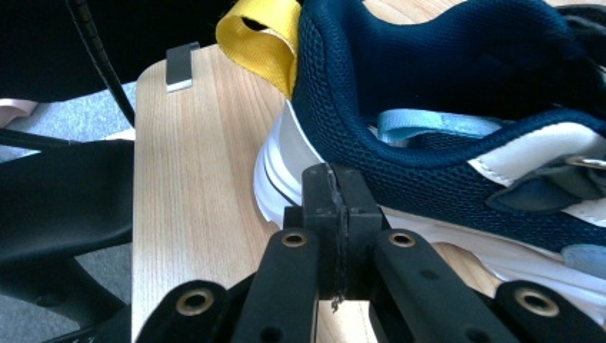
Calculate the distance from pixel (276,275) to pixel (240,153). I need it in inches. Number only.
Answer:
5.8
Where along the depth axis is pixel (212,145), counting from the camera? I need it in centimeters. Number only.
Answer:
20.4
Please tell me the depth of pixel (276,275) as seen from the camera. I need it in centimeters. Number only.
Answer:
5.8
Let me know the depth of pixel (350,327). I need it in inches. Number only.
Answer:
5.4
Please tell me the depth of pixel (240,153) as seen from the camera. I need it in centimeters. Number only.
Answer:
19.8
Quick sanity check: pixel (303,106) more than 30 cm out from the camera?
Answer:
No
